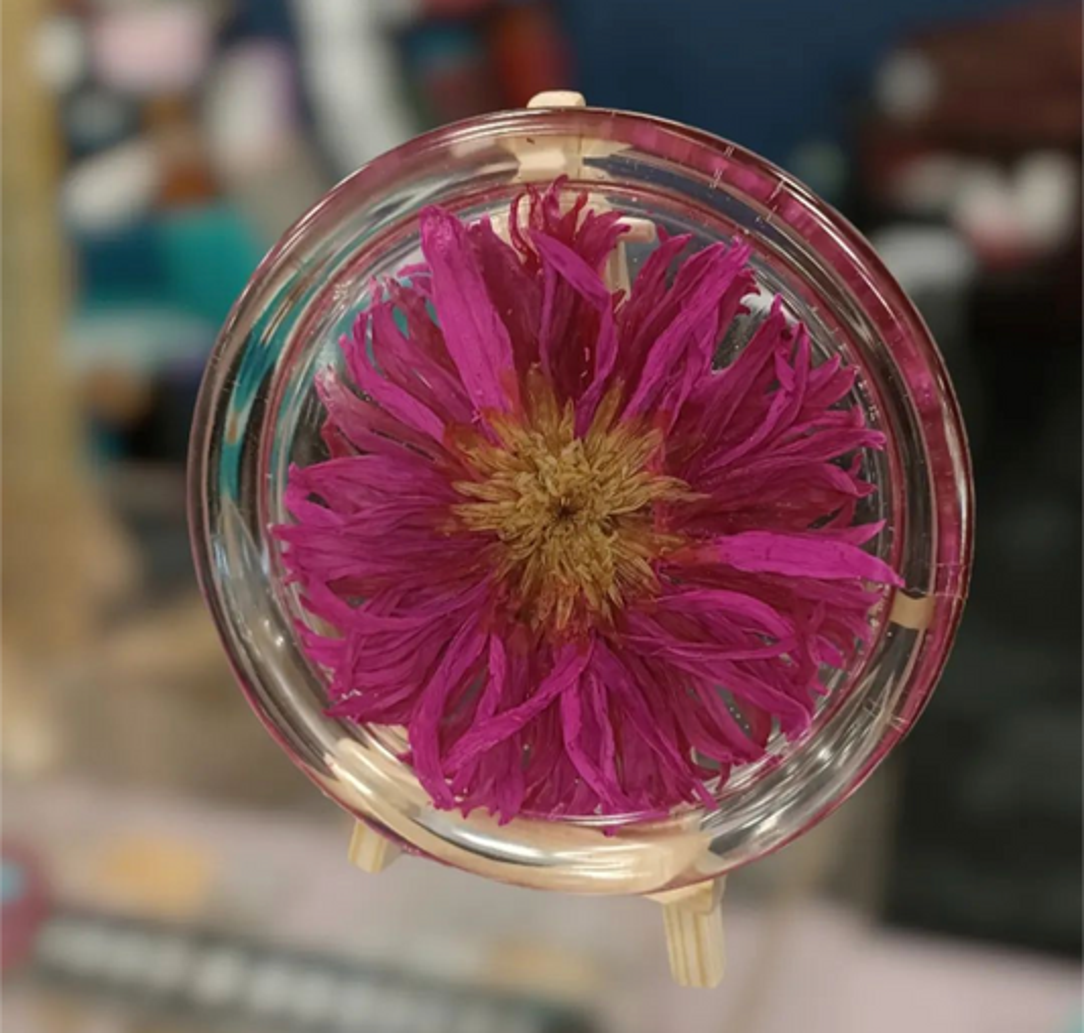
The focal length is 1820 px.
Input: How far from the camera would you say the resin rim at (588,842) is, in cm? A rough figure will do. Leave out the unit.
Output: 20
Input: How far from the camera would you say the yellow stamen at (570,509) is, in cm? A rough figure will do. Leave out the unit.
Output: 19
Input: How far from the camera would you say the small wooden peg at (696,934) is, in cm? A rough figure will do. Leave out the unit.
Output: 21
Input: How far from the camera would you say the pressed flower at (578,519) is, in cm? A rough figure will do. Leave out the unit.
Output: 19
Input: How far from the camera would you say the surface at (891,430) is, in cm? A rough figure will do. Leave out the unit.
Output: 19
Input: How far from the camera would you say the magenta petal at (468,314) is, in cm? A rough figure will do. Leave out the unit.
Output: 18
